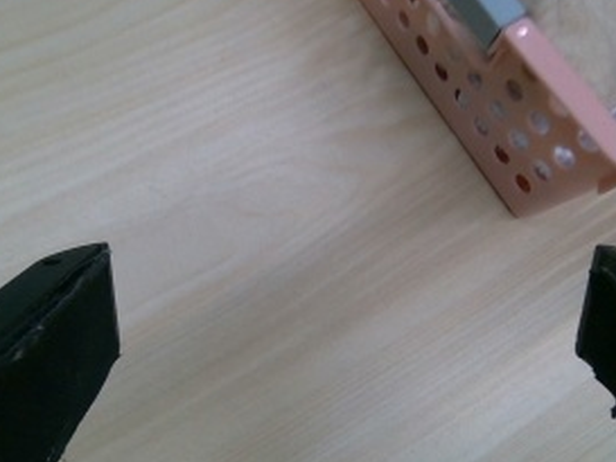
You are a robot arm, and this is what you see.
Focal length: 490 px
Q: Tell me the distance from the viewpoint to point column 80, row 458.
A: about 7.3in
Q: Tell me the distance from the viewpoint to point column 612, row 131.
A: about 5.8in
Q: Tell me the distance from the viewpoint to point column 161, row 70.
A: about 9.1in
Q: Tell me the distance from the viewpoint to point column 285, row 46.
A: about 9.4in
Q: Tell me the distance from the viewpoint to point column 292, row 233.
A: about 8.5in
